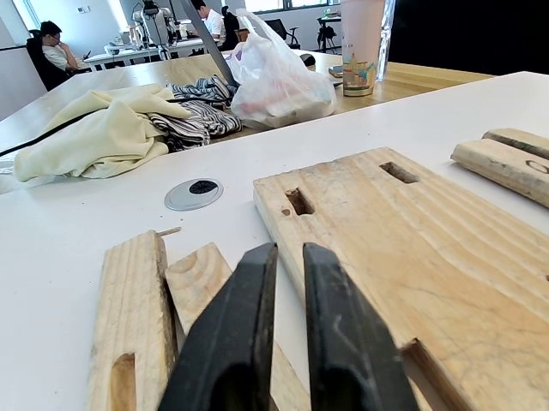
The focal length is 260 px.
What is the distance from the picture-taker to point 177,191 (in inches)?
10.86

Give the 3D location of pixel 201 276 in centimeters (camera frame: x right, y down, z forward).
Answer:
(-5.0, 3.2, 15.9)

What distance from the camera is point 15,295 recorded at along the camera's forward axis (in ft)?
0.61

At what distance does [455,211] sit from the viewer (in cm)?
17.1

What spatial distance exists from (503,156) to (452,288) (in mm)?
176

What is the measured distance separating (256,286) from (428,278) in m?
0.10

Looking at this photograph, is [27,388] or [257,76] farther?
[257,76]

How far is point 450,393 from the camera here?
99mm

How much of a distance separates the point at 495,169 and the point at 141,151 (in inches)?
15.12

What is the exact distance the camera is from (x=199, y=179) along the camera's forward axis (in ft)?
0.95

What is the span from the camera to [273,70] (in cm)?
41.5

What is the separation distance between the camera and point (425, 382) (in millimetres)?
108

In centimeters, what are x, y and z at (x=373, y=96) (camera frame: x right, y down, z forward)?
(18.7, -26.4, 53.4)

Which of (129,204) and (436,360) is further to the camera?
(129,204)

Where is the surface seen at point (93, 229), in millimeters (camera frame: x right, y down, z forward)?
(-172, 5, 237)

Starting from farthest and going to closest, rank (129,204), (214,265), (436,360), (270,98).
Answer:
(270,98) → (129,204) → (214,265) → (436,360)

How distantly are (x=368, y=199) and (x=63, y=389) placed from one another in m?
0.21

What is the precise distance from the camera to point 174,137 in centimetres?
39.2

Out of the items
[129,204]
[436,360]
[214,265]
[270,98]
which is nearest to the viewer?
[436,360]

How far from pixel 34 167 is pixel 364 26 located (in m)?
0.58

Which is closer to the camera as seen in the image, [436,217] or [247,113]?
[436,217]

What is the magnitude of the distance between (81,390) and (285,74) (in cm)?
44.5

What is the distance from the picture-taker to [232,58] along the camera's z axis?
47.0 centimetres
